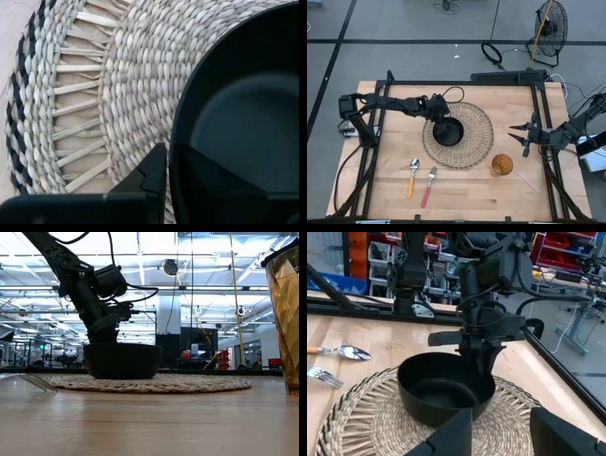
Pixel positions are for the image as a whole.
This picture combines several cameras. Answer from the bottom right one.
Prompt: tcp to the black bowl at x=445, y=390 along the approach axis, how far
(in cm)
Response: 34.6 cm

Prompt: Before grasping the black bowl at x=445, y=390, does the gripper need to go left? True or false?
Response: True

